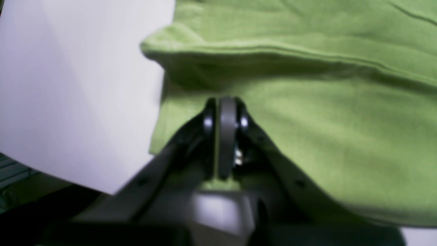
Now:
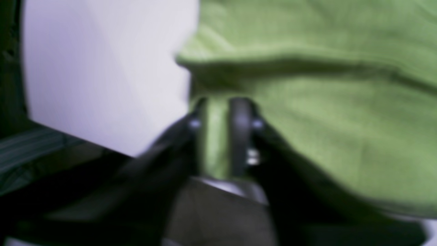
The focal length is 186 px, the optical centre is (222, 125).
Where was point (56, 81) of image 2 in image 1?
out of view
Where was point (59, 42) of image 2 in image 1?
out of view
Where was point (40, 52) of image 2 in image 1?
out of view
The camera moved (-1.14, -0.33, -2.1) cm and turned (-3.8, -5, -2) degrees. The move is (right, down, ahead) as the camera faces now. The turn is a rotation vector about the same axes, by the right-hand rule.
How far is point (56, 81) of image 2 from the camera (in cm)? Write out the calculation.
Match in image 1: out of view, so can't triangulate
Estimated depth ≈ 17.7 cm
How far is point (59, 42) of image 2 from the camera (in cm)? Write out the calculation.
Match in image 1: out of view, so can't triangulate
Estimated depth ≈ 16.2 cm
